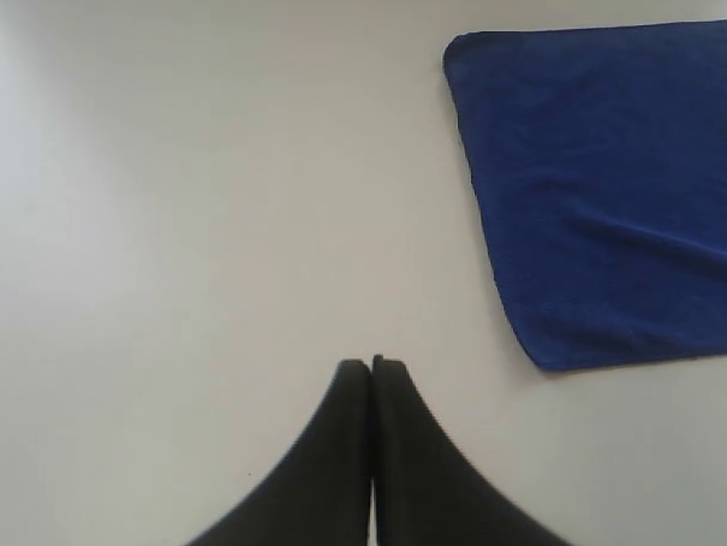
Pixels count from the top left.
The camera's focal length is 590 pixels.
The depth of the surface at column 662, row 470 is 339 mm.
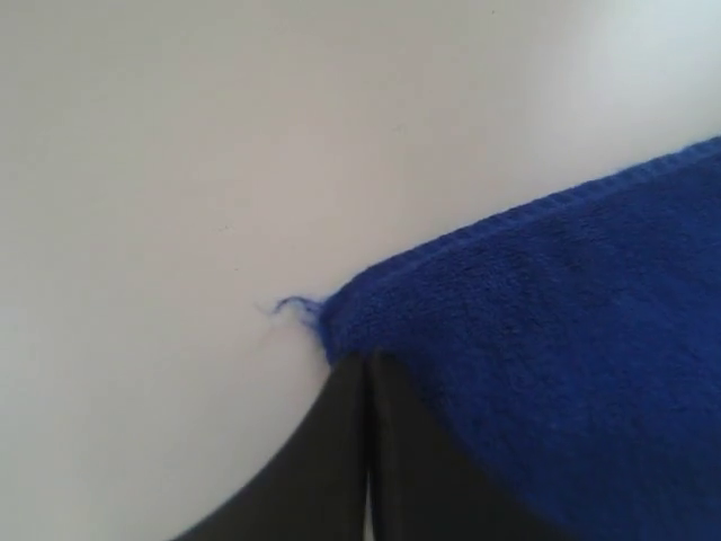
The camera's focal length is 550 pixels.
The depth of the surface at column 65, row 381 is 156 mm.
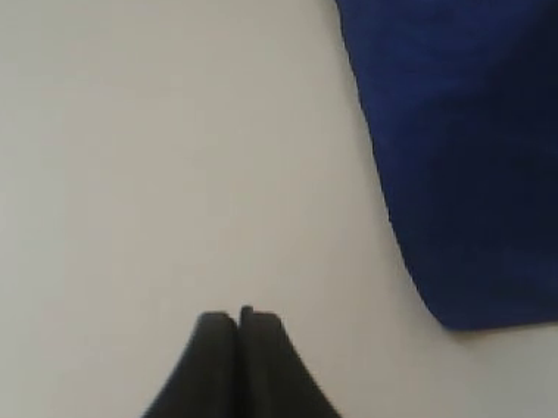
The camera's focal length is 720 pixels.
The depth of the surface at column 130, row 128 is 424 mm.
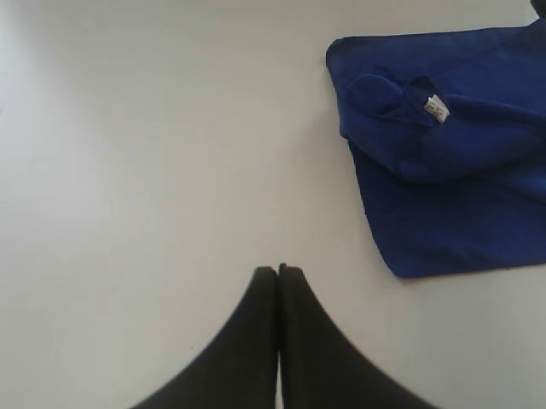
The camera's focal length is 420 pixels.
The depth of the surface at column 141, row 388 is 322 mm.
